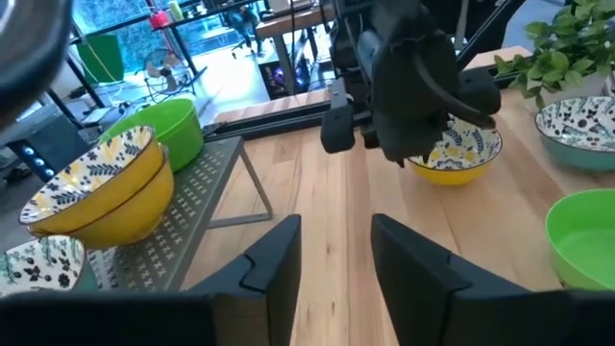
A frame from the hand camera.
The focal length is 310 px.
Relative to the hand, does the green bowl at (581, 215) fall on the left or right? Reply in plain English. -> Pretty sure it's right.
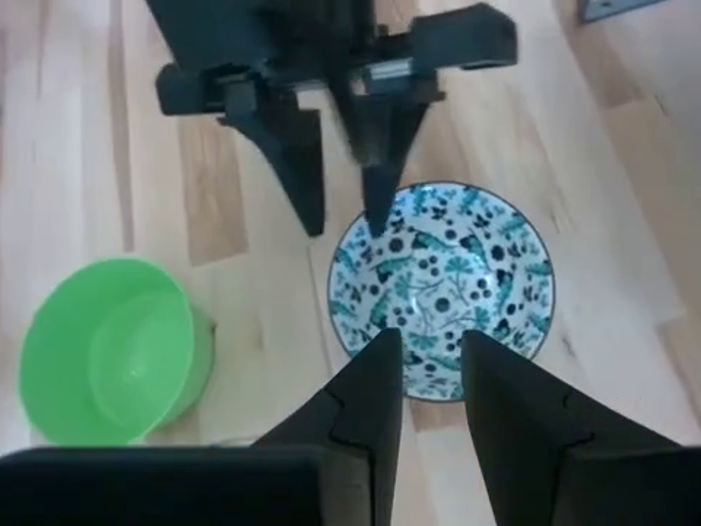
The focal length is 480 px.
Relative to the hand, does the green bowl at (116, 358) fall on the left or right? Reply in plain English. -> Pretty sure it's left.
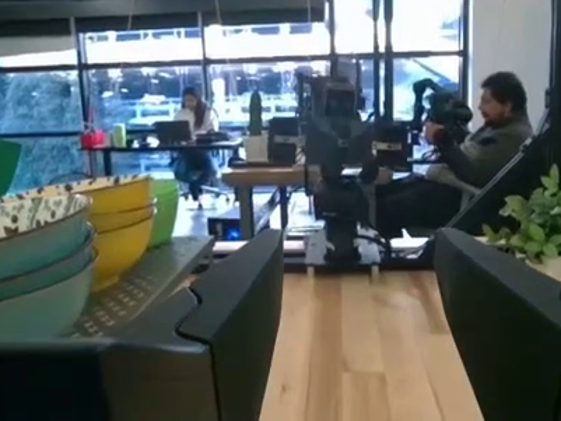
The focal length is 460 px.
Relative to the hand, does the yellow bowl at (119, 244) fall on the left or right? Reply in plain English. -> Pretty sure it's left.
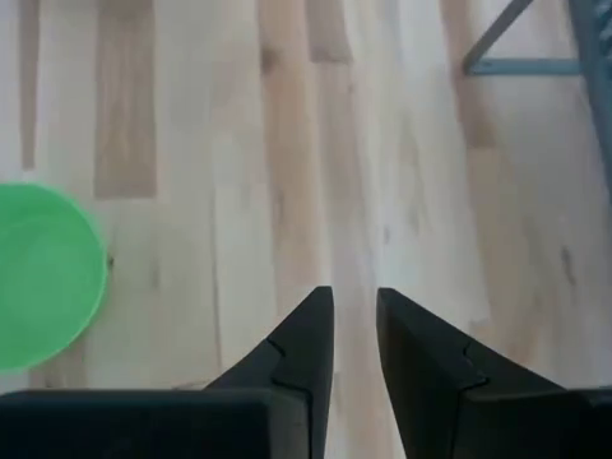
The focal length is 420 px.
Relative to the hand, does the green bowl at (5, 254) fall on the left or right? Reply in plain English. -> Pretty sure it's left.
